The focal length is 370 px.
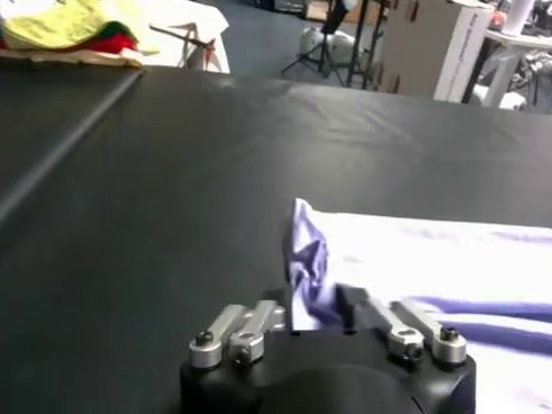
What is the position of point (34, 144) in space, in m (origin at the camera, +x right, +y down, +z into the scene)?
(-0.222, -0.057, 0.354)

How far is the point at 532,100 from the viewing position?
11.088ft

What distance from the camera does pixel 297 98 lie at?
0.52 metres

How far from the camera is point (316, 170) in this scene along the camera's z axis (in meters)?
0.36

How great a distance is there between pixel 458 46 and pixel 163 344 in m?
1.33

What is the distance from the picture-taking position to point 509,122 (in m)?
0.54

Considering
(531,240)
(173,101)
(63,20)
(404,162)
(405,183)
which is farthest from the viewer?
(63,20)

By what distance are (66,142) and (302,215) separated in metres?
0.24

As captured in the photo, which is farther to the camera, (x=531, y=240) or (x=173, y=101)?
(x=173, y=101)

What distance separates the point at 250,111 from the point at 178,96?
98 mm

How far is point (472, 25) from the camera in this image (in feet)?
3.75

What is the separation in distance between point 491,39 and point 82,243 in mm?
1603

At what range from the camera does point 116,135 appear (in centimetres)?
38.4

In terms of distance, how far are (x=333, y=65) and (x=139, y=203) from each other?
332.1cm

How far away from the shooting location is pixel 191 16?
0.87m

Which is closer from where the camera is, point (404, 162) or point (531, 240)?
point (531, 240)

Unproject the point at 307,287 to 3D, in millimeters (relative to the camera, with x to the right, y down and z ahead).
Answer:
(21, 53, 241)

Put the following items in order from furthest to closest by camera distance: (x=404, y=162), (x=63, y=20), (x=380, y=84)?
(x=380, y=84) > (x=63, y=20) > (x=404, y=162)

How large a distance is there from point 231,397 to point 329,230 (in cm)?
16.4

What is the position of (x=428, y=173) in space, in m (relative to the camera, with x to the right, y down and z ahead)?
(0.164, -0.035, 0.384)

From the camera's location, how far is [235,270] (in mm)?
251

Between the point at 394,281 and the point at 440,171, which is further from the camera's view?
the point at 440,171

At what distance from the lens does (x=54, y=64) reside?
20.59 inches
